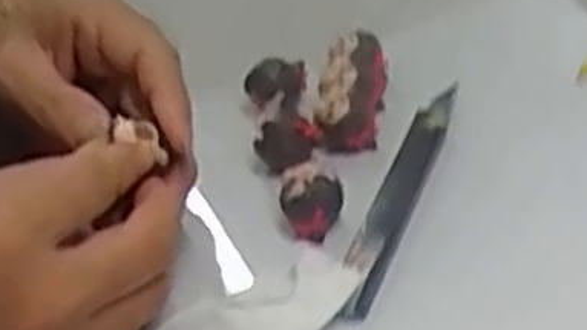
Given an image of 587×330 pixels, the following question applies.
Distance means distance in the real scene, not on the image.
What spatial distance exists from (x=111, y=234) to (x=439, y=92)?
0.192m

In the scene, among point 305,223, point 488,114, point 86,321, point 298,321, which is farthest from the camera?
point 488,114

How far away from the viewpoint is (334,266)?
1.281 feet

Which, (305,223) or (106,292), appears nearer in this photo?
(106,292)

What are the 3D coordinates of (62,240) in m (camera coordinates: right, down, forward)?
(-0.069, 0.022, 0.337)

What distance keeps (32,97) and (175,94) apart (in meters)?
0.053

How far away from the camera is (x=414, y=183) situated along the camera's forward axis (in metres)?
0.442

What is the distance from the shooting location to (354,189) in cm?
43.6

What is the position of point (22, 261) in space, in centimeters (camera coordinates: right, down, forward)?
(-7.9, 2.8, 33.1)

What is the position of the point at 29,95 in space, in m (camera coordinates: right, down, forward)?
(-0.096, -0.025, 0.417)

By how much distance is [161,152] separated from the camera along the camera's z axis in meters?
0.395

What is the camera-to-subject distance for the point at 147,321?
1.240ft

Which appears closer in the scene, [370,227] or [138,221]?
[138,221]

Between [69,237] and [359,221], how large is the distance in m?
0.121

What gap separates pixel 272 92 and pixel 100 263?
0.553 ft

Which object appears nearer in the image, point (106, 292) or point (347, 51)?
point (106, 292)

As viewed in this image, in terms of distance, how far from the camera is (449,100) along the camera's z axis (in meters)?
0.483

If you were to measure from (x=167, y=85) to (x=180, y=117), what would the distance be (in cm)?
1.2

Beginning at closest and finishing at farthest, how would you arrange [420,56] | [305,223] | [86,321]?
[86,321]
[305,223]
[420,56]

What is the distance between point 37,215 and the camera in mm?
335

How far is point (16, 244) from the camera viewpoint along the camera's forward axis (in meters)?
0.331

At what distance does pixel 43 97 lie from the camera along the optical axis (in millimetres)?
425

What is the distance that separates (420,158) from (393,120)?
0.096ft
